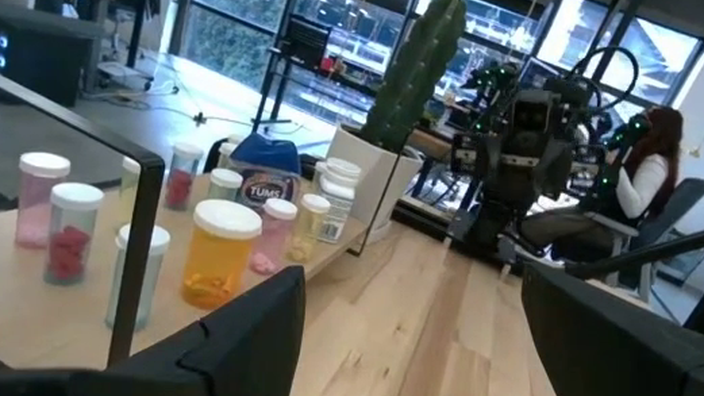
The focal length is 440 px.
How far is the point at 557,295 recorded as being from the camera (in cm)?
8.7

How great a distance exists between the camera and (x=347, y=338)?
1.348ft

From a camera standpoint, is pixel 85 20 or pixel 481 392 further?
pixel 85 20

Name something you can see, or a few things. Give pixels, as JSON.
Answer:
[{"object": "person", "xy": [647, 164]}]

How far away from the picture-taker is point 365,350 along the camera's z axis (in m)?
0.402

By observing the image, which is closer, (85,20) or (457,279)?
(457,279)

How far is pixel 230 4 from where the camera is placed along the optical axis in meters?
4.766

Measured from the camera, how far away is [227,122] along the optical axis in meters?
4.221

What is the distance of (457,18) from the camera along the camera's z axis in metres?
0.558

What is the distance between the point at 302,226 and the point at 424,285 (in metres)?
0.230

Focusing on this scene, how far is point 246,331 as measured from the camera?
0.233 feet

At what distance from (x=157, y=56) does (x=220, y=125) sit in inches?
57.33

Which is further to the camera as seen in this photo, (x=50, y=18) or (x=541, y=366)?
(x=50, y=18)

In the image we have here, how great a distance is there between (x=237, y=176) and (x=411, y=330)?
23.8cm

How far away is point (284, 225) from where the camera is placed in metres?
0.366

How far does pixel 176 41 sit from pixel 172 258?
17.387 feet

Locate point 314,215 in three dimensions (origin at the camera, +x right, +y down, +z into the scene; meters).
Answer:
(-0.034, 0.016, 0.404)

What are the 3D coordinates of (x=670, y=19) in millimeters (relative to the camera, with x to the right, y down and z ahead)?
(2865, -1603, 3791)
